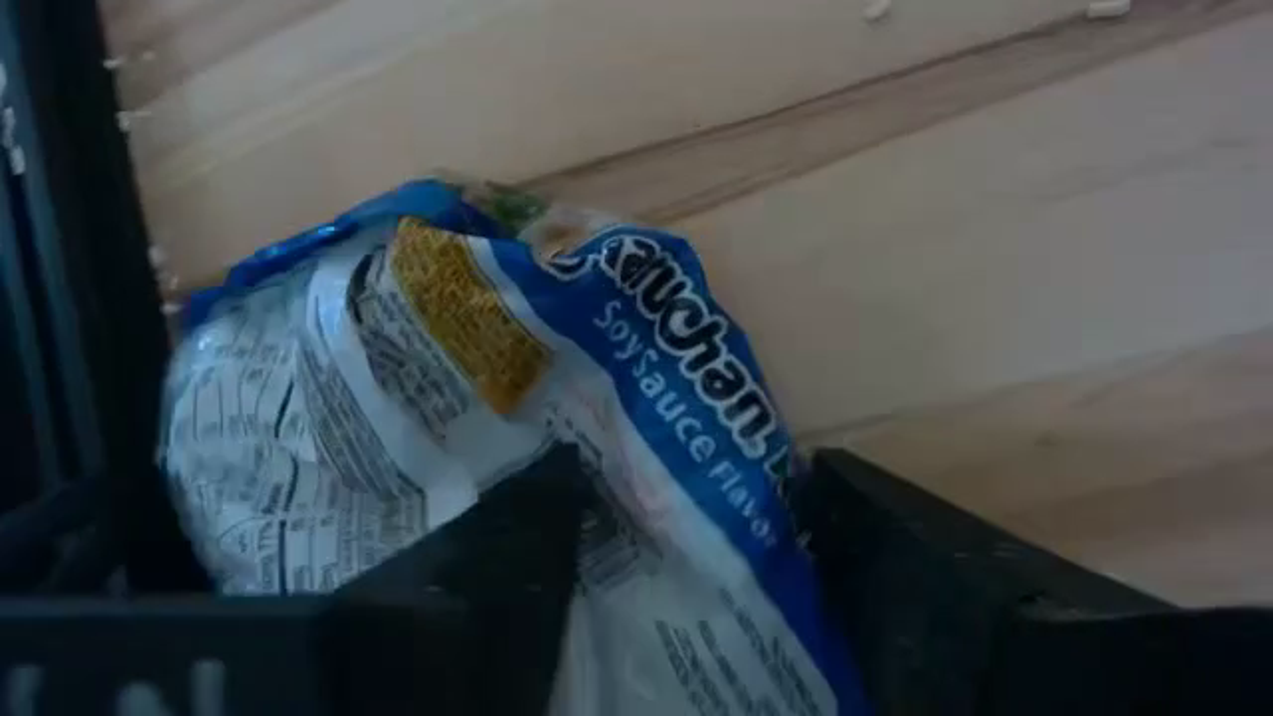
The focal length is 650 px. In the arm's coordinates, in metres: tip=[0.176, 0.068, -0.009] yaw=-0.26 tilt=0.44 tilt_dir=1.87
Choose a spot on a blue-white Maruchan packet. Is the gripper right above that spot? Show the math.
Blue-white Maruchan packet: at (597, 460)
Spot straight below the gripper: (700, 476)
Error right in the picture ≈ -0.012 m
Error up in the picture ≈ 0.004 m
Picture right, in the arm's axes = (cos(yaw), sin(yaw)) = (cos(-0.26), sin(-0.26)) = (0.966, -0.257)
Picture up, in the arm's axes = (-sin(yaw), cos(yaw)) = (0.257, 0.966)
Move = error right × picture right + error up × picture up = -0.012 × (0.966, -0.257) + 0.004 × (0.257, 0.966) = (-0.011, 0.007) m
Target = tip + move = (0.176, 0.068) + (-0.011, 0.007) = (0.165, 0.075) m
Distance to move = √((-0.011)² + 0.007²) = 0.013 m
Lined up (within 0.02 m)? 0.013 < 0.02, so yes
